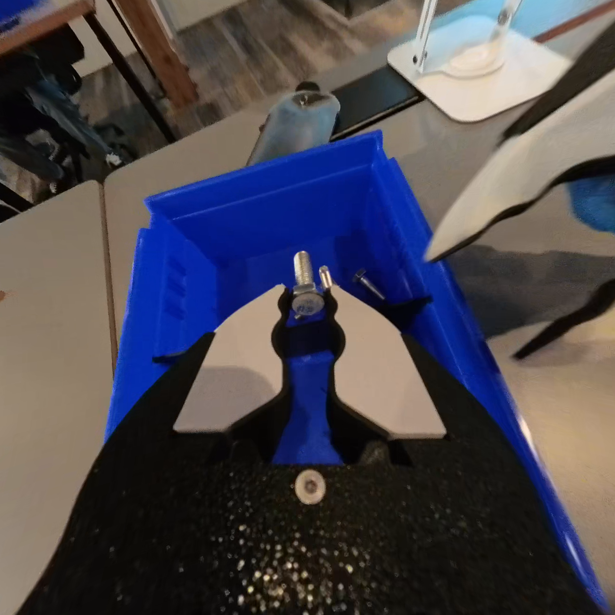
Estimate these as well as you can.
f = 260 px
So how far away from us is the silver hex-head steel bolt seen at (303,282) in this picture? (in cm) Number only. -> 12.6
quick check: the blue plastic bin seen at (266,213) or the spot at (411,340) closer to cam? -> spot at (411,340)
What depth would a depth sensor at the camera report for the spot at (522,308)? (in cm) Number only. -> 23.1
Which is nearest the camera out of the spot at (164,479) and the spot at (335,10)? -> spot at (164,479)
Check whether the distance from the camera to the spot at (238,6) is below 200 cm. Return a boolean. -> false
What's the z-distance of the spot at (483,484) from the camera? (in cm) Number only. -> 5.4
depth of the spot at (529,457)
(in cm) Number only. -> 11.1
